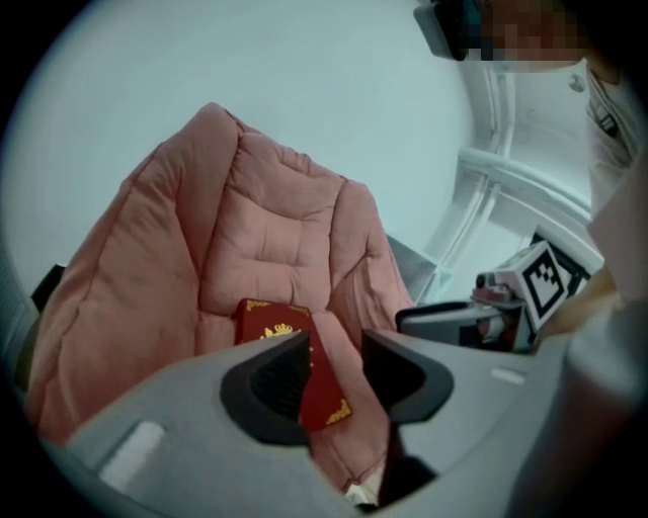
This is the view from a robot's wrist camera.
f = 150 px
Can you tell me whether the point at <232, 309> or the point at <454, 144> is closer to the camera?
point at <232, 309>
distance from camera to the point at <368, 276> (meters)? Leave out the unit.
0.436
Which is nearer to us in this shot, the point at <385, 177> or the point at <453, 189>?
point at <385, 177>
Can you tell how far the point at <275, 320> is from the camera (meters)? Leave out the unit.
0.317
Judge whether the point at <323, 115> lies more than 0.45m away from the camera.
Yes.
